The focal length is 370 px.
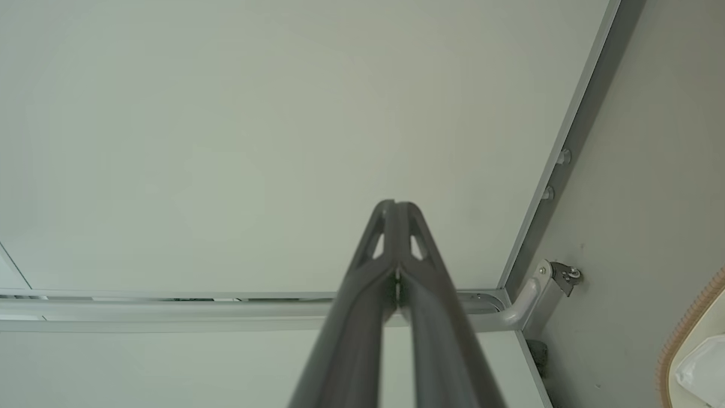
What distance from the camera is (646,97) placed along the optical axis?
1.723ft

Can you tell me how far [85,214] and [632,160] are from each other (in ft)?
3.24

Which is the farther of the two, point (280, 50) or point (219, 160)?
point (219, 160)

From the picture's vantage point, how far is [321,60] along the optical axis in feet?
1.89

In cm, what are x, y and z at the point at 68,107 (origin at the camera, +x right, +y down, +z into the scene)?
(-47.0, -15.4, 58.8)

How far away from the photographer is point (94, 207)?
2.338 ft

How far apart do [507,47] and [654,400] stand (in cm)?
58.0

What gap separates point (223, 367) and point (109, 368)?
203 millimetres

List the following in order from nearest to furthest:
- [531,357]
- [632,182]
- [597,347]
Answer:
[632,182], [597,347], [531,357]

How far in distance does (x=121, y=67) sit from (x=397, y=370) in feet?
2.34

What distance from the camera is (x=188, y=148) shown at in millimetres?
652

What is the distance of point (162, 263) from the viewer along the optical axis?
0.82 meters

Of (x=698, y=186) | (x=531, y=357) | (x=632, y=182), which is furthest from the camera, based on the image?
(x=531, y=357)

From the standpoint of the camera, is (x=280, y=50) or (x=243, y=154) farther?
(x=243, y=154)

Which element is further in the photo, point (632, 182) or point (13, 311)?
point (13, 311)

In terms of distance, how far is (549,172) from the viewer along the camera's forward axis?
706mm

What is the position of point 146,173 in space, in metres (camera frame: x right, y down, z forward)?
(-0.388, -0.055, 0.675)

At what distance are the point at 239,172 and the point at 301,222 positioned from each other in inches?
6.47

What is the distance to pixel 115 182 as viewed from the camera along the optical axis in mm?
681

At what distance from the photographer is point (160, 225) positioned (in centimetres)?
75.3

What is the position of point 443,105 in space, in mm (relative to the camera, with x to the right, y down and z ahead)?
(142, -171, 620)

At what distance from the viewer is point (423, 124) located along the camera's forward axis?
0.64 m

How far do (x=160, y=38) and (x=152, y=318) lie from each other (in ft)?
1.82
